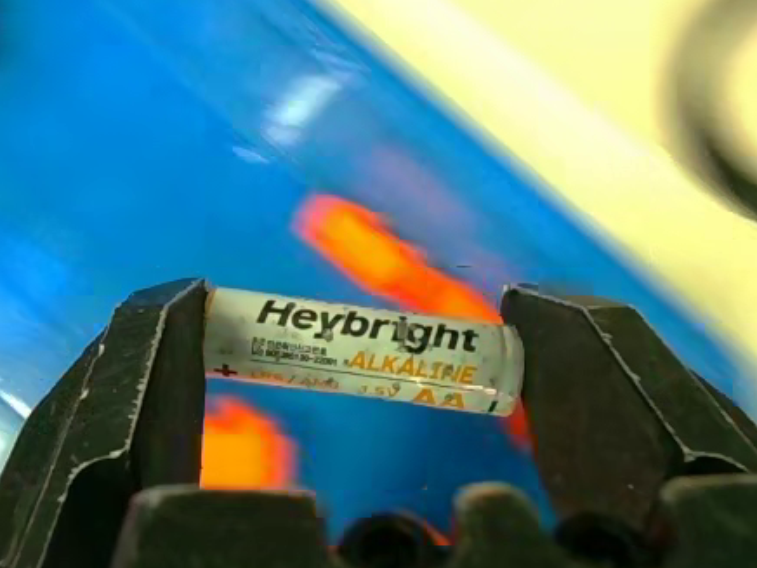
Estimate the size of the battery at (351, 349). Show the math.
Physical span ~ 4.6 cm
Edges: (205, 333), (521, 369)
Span in the image = sqrt((521 - 205)**2 + (369 - 333)**2) = 318 px
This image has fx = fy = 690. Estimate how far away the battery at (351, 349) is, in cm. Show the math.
Distance from the camera = focal length * physical span / span in the image = 690 * 4.6 / 318 = 10.0 cm
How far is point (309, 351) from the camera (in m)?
0.10
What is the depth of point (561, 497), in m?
0.09
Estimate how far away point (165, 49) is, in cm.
19.8
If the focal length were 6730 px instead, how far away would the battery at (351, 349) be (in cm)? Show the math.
Distance from the camera = focal length * physical span / span in the image = 6730 * 4.6 / 318 = 97.4 cm
